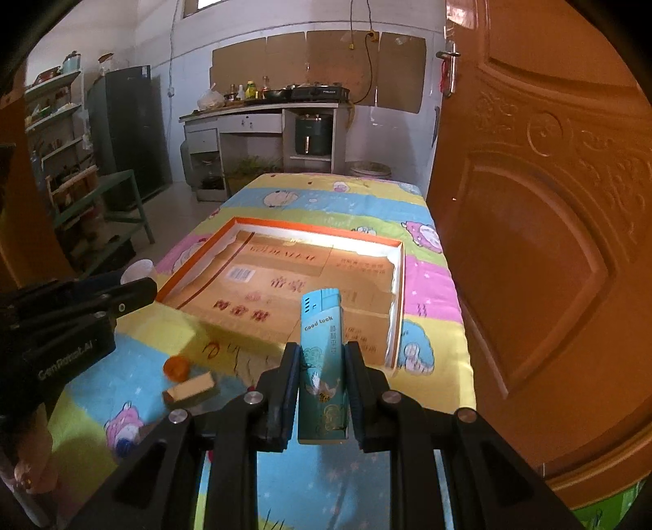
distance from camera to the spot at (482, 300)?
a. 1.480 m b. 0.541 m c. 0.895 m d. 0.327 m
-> b. 0.541 m
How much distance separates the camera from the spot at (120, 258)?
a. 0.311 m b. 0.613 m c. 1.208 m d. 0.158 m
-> c. 1.208 m
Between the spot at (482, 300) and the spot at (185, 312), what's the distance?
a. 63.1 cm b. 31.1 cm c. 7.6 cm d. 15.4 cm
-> a. 63.1 cm
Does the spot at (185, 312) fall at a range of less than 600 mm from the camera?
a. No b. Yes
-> b. Yes
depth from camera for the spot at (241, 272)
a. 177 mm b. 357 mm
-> b. 357 mm
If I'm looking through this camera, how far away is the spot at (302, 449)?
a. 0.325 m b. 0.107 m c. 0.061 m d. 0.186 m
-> d. 0.186 m
